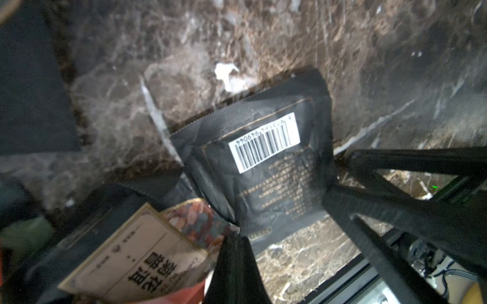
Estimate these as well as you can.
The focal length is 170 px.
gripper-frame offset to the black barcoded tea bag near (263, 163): right: 1.1 cm; up: 4.5 cm; forward: 0.7 cm
